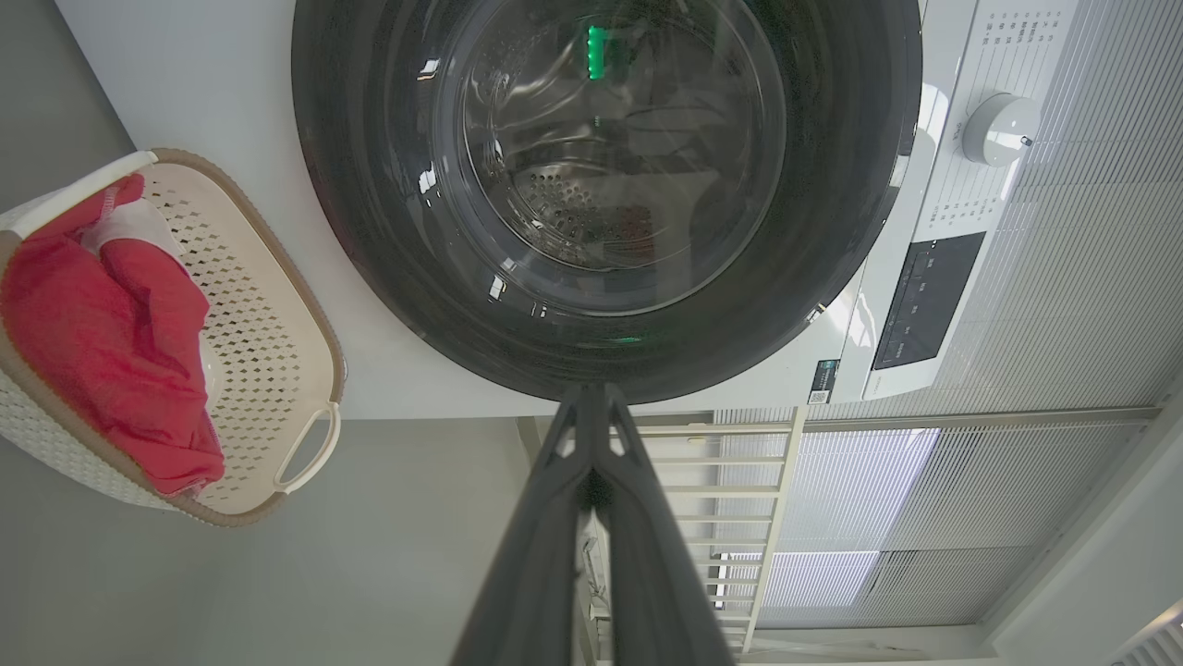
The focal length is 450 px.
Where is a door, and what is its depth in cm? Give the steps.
Position in the image: (370, 231)
Opposite edges: (320, 201), (889, 201)
Span in the image = 889 - 320 = 569 px
Physical span ≈ 47.9 cm
Depth = focal length · physical span / span in the image = 450 · 47.9 / 569 = 37.9 cm
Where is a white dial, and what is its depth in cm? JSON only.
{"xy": [1004, 129], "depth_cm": 35.7}
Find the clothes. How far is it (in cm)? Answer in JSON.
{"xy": [92, 342], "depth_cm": 32.6}
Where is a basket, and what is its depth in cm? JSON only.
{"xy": [259, 278], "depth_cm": 45.1}
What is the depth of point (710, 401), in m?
0.510
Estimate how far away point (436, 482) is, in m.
1.100
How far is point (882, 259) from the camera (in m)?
0.416
